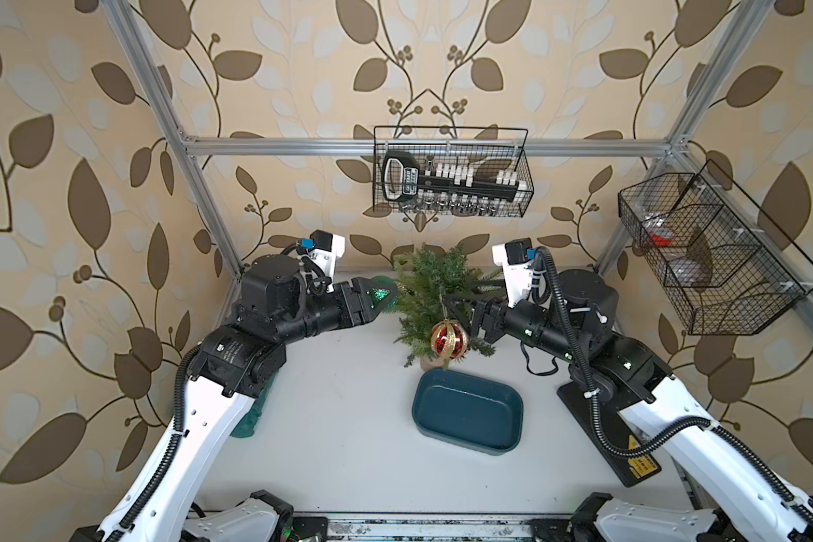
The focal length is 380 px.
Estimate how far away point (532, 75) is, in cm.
83.0
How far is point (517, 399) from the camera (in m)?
0.898
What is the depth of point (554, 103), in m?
0.877
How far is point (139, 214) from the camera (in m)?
0.817
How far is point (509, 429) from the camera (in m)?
0.890
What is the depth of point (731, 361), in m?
0.793
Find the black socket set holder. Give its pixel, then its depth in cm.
(454, 187), 85.2 cm
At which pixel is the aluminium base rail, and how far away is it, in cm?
(391, 538), 76.6 cm
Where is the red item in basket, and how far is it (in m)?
(659, 242), 0.836 m
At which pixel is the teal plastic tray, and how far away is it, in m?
(468, 411), 0.928 m
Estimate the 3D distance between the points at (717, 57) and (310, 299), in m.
0.965
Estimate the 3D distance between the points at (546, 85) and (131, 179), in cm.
90.9
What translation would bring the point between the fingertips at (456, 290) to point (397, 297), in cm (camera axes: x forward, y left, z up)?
-3.5, 9.6, -1.1
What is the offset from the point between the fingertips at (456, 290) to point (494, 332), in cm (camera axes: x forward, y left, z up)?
-8.0, -4.1, -6.2
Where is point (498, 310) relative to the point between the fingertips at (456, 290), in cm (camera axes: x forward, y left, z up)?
-10.1, -4.2, -3.1
